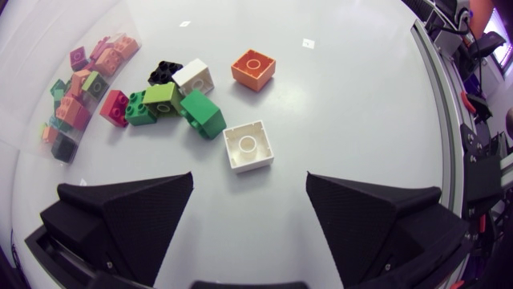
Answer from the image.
Q1. Suppose a bug flipped the camera feed horizontally. Would the light green brick at x=152, y=104 then show up to the right or left of the orange brick at x=252, y=68?
[1] right [2] left
A1. [1]

Q2. If the photo is rotated 90 degrees clockwise, which ends up farther right: the orange brick at x=252, y=68 or the white brick at x=246, y=146?
[1] the orange brick [2] the white brick
A2. [1]

Q3. Using top-left origin pixel coordinates, which of the orange brick at x=252, y=68 or the dark green brick at x=203, y=114 has the maximum vertical coordinate?
[1] the dark green brick [2] the orange brick
A3. [1]

Q4. If a tracker's offset is estimated x minus true x (rightward positive), and it put the estimate on the light green brick at x=152, y=104 when the truth was the white brick at x=246, y=146, is the offset positive or negative?
[1] negative [2] positive
A4. [1]

